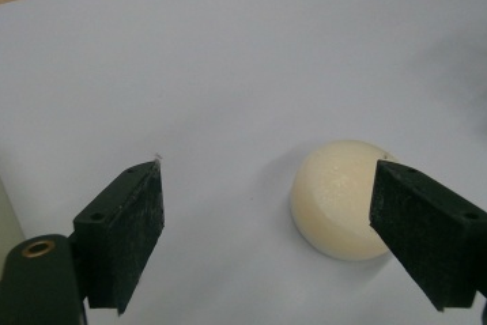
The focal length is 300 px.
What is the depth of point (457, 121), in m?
0.238
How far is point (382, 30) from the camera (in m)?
0.305
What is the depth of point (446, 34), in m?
0.308
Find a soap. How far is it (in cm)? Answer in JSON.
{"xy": [331, 192], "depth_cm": 15.2}
